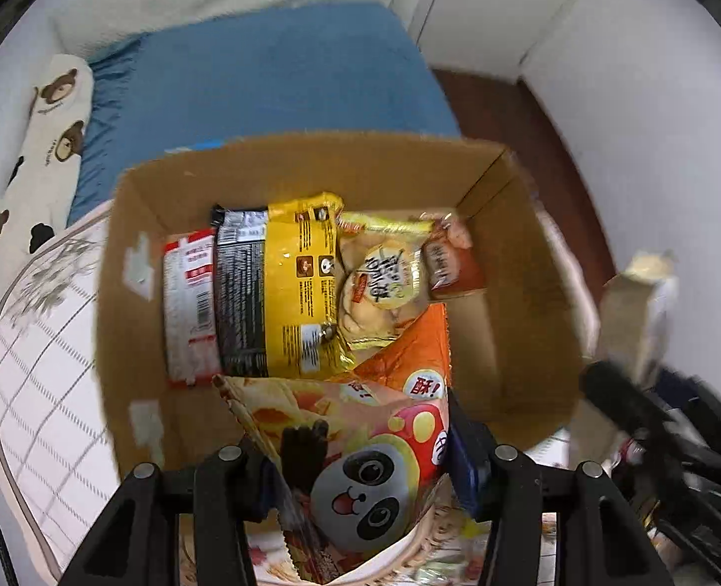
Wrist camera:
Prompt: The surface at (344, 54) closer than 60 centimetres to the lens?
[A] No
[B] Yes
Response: A

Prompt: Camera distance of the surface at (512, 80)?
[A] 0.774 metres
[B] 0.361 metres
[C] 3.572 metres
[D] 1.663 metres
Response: D

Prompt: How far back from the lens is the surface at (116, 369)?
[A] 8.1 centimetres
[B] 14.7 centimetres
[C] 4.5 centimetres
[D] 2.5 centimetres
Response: B

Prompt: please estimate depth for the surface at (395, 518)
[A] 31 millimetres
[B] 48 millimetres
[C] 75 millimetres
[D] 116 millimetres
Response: C

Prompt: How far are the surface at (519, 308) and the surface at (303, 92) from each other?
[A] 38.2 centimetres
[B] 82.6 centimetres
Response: B

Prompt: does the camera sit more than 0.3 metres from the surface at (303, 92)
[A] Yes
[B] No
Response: A

